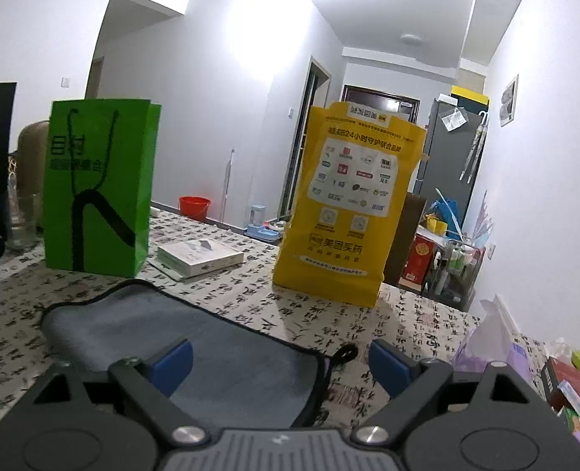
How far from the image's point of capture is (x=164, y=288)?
0.433 meters

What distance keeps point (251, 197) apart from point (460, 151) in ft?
6.811

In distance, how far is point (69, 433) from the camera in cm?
4.2

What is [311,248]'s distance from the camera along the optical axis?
18.78 inches

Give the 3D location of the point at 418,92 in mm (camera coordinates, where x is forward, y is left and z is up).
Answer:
(4022, -1891, 2156)

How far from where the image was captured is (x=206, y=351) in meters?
0.303

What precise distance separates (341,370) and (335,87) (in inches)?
183.70

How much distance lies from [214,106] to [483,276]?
2.770 m

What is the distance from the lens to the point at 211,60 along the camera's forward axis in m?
2.832

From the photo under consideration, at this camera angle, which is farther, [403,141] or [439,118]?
[439,118]

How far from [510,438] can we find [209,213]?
127.07 inches

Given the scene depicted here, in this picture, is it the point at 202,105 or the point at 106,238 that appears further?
the point at 202,105

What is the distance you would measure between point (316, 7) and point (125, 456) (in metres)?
4.010

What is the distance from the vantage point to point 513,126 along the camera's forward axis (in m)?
1.566

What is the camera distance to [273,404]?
24.2 cm

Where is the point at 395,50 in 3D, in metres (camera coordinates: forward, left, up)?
(3.682, -1.471, 2.642)

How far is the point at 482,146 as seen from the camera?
245.9 centimetres

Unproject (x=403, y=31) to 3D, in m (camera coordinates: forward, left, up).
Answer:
(3.005, -1.356, 2.491)

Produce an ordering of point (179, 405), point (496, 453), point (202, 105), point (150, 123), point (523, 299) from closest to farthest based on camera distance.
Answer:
point (496, 453) < point (179, 405) < point (150, 123) < point (523, 299) < point (202, 105)

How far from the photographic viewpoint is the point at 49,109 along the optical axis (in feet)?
6.398

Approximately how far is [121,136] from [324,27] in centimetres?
391.3

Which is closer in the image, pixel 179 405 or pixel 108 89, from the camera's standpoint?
pixel 179 405

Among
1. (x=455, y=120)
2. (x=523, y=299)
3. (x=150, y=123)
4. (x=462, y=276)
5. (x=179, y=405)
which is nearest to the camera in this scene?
(x=179, y=405)
